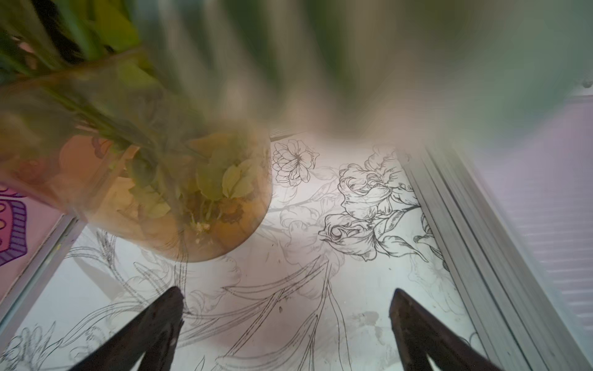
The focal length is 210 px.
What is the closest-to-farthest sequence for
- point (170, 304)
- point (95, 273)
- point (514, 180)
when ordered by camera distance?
point (170, 304) < point (514, 180) < point (95, 273)

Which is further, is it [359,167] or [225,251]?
[359,167]

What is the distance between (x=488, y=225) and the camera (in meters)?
0.136

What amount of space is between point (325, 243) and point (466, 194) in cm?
11.2

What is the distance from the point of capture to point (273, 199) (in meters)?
0.216

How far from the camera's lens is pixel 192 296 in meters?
0.172

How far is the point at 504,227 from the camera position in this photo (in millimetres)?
127

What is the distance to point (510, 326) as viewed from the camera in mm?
127

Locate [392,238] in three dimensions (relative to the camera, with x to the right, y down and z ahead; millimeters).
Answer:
(96, 48, 189)

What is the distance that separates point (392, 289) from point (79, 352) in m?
0.243

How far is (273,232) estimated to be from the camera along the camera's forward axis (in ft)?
0.649

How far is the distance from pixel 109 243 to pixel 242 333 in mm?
152

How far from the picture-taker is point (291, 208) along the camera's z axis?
210 mm

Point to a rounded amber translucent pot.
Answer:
(208,209)

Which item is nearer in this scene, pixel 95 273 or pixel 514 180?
pixel 514 180

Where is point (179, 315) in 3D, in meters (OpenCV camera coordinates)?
(-0.049, 0.057, 0.094)

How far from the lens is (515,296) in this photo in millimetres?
122

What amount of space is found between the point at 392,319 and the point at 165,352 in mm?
96
